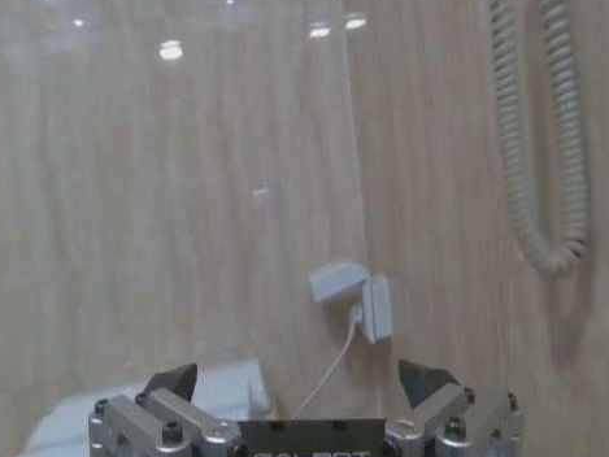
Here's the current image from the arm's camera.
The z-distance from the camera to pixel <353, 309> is 89.6cm.
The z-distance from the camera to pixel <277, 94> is 95.8cm.
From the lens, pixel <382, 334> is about 85.2cm away.
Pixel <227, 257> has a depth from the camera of 92.2cm.
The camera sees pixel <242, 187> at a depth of 93.5cm.
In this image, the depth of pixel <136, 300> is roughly 90.1cm.
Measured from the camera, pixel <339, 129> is 95.3cm away.
